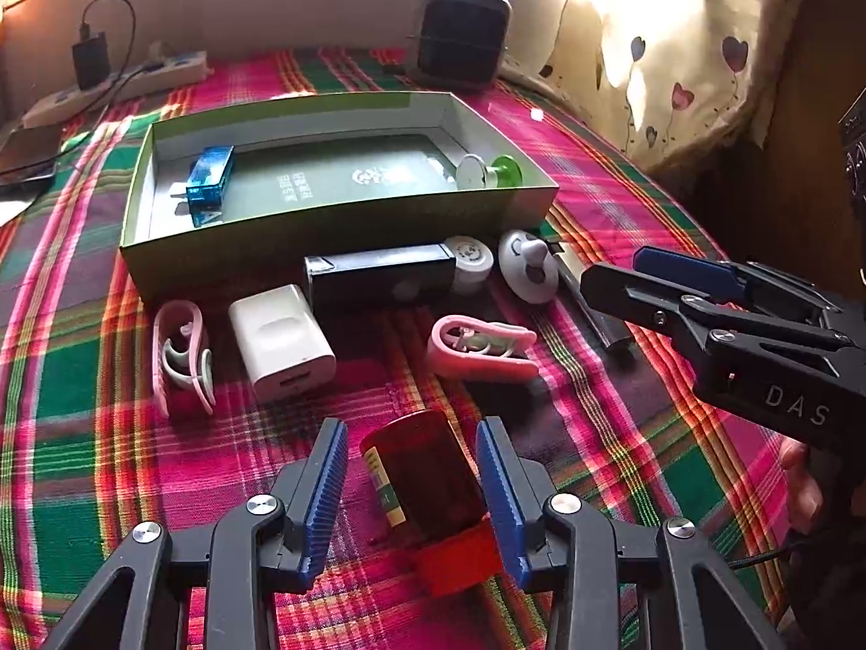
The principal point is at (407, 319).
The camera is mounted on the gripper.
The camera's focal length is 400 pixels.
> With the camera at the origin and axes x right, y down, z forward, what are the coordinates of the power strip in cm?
[-25.5, -29.3, 33.3]
